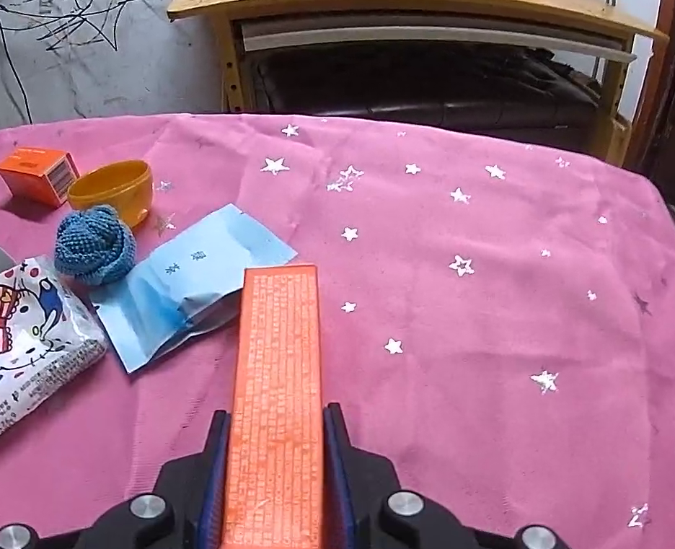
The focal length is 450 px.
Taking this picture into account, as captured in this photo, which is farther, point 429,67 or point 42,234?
point 429,67

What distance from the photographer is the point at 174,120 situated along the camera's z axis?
0.262 meters

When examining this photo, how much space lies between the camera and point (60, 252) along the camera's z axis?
0.478ft

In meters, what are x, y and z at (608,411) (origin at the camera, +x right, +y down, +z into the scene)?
(0.096, 0.044, 0.127)

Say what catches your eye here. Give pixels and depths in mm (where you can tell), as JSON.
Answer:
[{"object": "orange bowl", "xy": [114, 190]}, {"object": "table", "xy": [489, 291], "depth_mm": 163}, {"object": "small orange box", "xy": [34, 172], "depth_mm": 194}, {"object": "cartoon-print tissue pack", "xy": [6, 356], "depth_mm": 125}, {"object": "long orange box", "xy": [280, 341], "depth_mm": 121}, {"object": "blue yarn ball", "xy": [96, 247], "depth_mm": 148}]

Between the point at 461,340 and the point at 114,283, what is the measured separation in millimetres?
132

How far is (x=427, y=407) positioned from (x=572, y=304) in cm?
7.8

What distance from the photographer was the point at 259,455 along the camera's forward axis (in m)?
0.097

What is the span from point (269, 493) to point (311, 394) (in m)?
0.028

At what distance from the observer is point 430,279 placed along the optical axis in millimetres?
167

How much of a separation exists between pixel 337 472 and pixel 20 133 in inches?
14.25

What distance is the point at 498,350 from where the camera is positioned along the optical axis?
0.145 m

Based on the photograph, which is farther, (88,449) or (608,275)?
(608,275)

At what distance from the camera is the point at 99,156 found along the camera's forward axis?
24.0 cm

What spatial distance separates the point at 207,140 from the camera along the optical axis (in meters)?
0.241

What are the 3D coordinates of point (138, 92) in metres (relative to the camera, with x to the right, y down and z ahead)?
(-0.650, -0.636, 1.305)

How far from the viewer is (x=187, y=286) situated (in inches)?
5.76

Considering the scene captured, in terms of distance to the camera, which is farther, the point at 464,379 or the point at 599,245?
the point at 599,245
